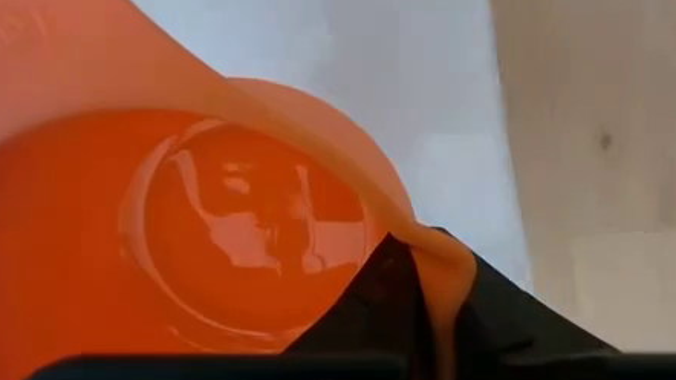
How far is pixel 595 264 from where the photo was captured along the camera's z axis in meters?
0.18

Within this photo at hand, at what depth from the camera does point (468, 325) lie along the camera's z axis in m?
0.07

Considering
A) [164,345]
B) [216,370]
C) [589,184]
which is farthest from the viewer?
[589,184]

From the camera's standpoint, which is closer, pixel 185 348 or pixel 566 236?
pixel 185 348

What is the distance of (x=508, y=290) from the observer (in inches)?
2.86

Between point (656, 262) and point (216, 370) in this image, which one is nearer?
point (216, 370)

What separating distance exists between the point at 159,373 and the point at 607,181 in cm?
16.7

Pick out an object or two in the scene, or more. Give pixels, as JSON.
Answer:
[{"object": "orange cup", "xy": [162, 256]}]

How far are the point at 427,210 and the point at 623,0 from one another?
0.10 metres

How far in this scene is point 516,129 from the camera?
0.547 ft

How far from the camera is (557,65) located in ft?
0.51

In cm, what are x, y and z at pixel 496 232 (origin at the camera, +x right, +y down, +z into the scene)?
(5.9, 1.6, 18.2)

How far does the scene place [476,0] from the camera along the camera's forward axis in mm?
156

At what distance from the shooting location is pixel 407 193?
186 mm

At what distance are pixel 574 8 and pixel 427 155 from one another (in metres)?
0.07

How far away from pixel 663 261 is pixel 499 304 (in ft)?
0.45

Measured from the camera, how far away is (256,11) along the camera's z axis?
0.18 meters

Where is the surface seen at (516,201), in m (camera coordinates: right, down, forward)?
(0.065, 0.004, 0.176)
